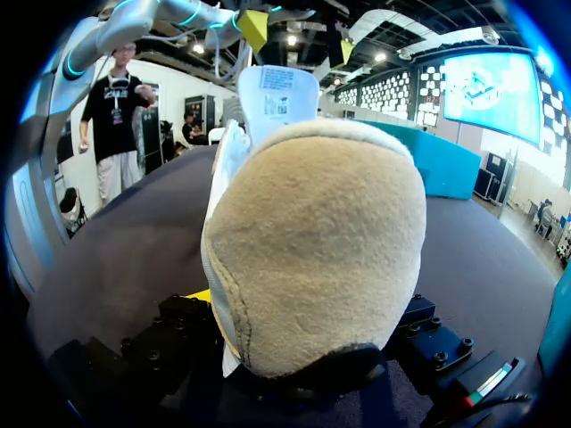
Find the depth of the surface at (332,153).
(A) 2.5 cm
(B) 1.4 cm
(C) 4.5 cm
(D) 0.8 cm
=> C
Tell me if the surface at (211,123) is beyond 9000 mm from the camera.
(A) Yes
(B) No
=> B
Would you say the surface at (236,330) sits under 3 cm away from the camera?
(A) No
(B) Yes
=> A
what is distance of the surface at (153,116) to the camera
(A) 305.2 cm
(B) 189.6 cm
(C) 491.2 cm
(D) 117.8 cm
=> B
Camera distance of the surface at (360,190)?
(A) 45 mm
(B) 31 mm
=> A
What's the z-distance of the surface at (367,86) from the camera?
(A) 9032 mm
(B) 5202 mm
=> B
